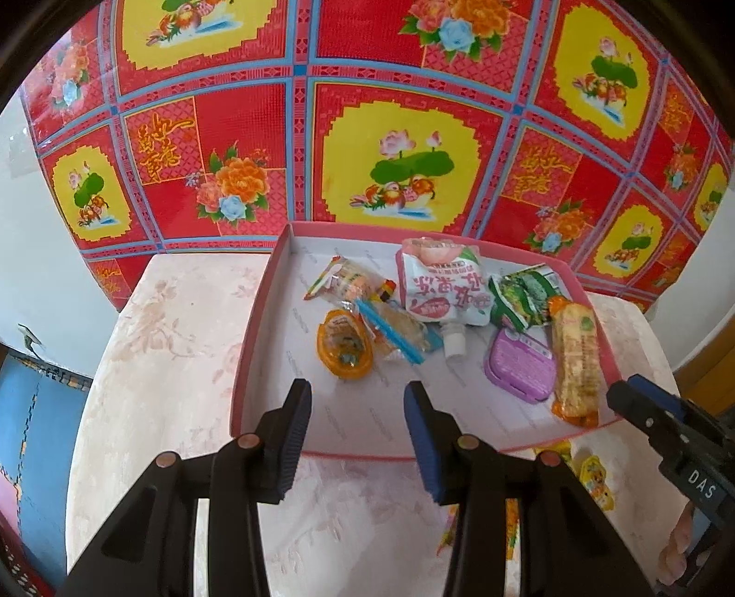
Operator: Pick the nearer of point 522,464 and point 114,293.
Robot: point 522,464
Operator: Which is closer: point 251,290, point 490,133?
Robot: point 490,133
Operator: From where this photo was taken, how far away is point 183,387? I need it in m.
Robot: 0.148 meters
Operator: depth of point 458,334
I need it in m.
Robot: 0.185 meters
Operator: I'm wondering how far point 251,290 is from point 296,108. I need it in m.
Robot: 0.138 meters
Operator: Tell me the distance from the viewpoint to point 296,108. I need it in m.
Robot: 0.150 meters
Operator: distance point 114,293 and point 458,334
I need it in m.
Robot: 0.393 meters
